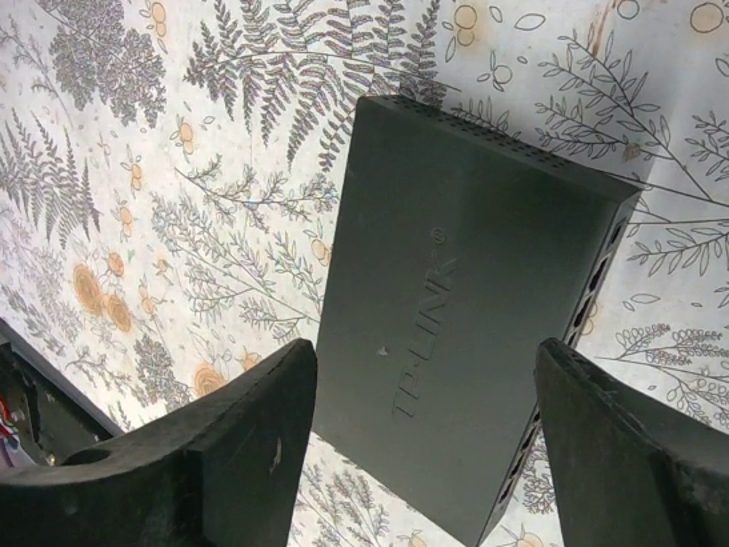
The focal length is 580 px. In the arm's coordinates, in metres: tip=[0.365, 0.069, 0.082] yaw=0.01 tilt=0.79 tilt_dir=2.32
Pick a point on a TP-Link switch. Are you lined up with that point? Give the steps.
TP-Link switch: pixel (444, 299)
Going straight down, the gripper lands at: (516, 291)
Gap right in the image: about -0.028 m
Gap up in the image: about -0.008 m
Image right, in the arm's axes = (cos(yaw), sin(yaw)) = (cos(0.01), sin(0.01)) = (1.000, 0.010)
Image up, in the arm's axes = (-sin(yaw), cos(yaw)) = (-0.010, 1.000)
Move = gap right * image right + gap up * image up = -0.028 * (1.000, 0.010) + (-0.008) * (-0.010, 1.000) = (-0.028, -0.008) m
New position = tip + move = (0.365, 0.069) + (-0.028, -0.008) = (0.337, 0.061) m
Distance to move = sqrt((-0.028)^2 + (-0.008)^2) = 0.029 m
Lined up (within 0.02 m)? 0.029 >= 0.02, so no
